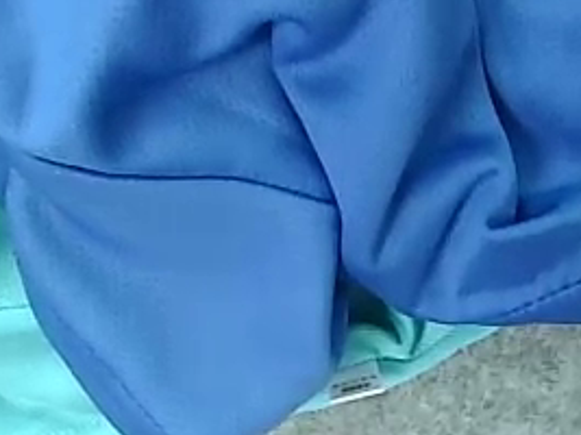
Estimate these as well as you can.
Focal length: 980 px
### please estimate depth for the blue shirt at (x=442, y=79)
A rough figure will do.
202 mm

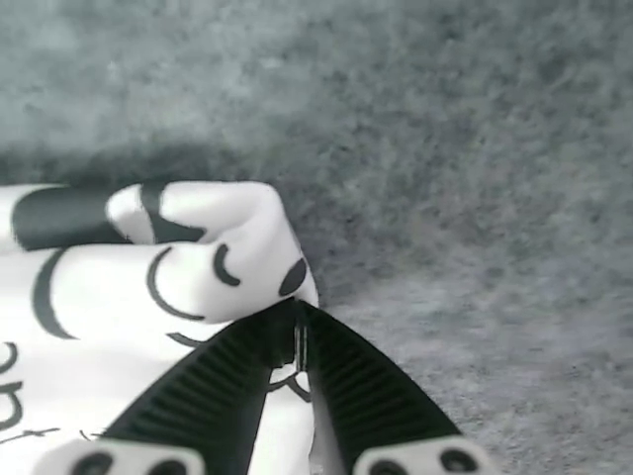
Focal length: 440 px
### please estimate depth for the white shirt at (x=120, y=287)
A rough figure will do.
97 mm

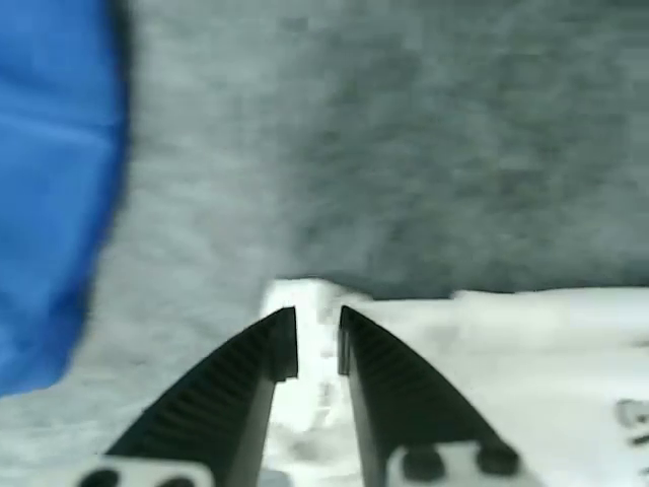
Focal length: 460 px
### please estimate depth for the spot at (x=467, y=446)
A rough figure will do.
79 mm

